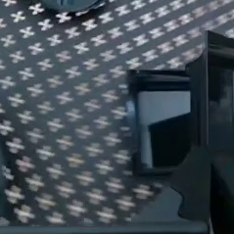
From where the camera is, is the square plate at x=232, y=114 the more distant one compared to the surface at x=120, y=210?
no

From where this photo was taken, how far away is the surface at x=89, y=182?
178 mm

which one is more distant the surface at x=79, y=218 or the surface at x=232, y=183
the surface at x=79, y=218

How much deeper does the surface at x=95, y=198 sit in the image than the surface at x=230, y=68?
49 mm

